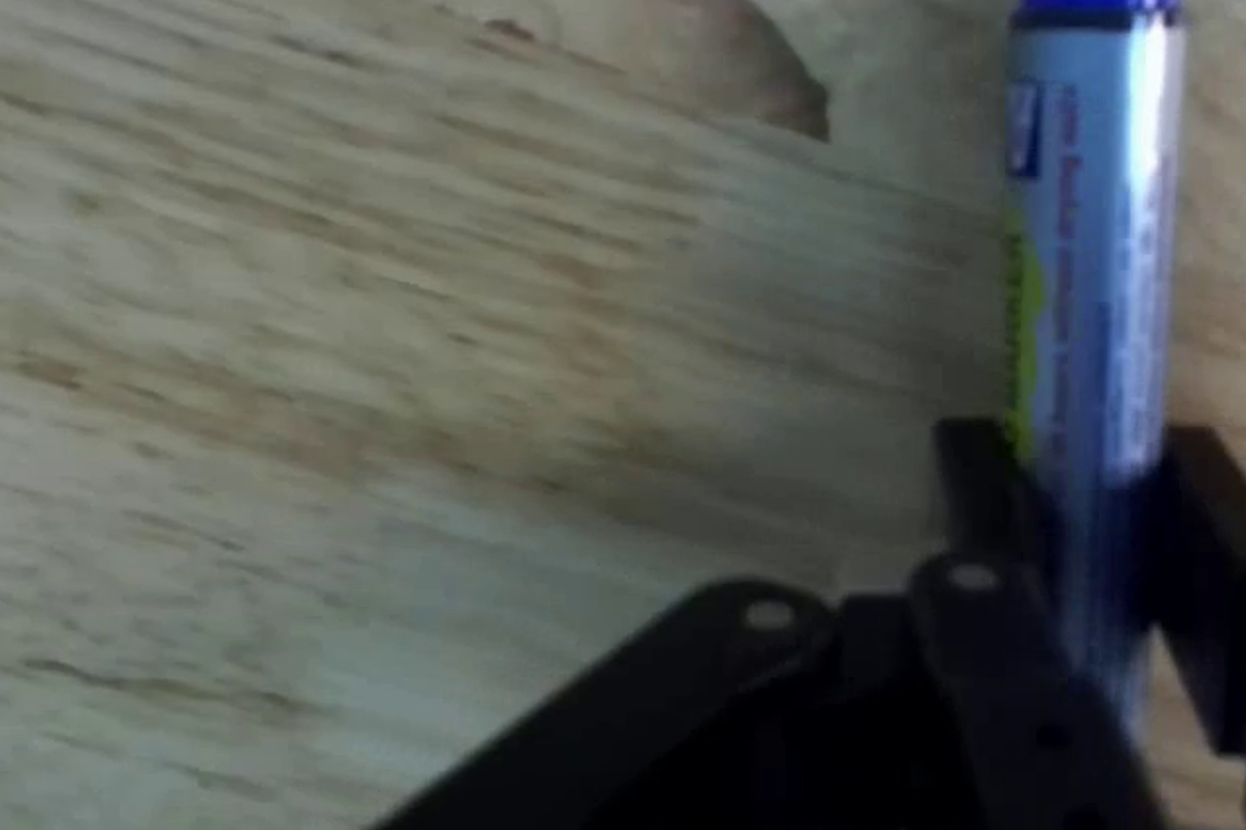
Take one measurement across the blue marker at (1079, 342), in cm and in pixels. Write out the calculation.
Physical size ≈ 1.6 cm
Edge pixels: (1013, 339), (1164, 346)
Apparent size = √((1164 − 1013)² + (346 − 339)²) = 151 px
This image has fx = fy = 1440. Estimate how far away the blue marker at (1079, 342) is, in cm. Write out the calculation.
Depth = focal length × physical size ÷ apparent size = 1440 × 1.6 ÷ 151 = 15.3 cm
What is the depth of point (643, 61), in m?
0.165
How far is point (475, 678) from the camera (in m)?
0.180
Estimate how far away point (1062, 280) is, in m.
0.150
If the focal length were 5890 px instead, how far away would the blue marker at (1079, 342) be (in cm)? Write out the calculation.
Depth = focal length × physical size ÷ apparent size = 5890 × 1.6 ÷ 151 = 62.4 cm
